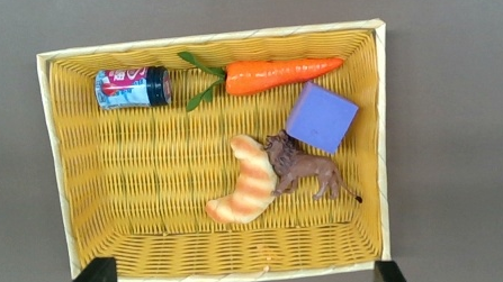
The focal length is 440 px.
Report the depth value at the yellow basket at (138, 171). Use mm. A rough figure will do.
567 millimeters or so.
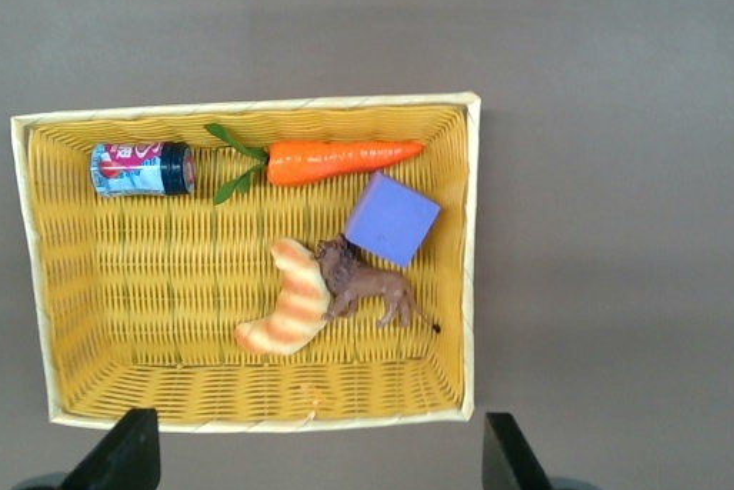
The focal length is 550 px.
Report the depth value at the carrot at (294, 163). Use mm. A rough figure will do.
493 millimeters or so.
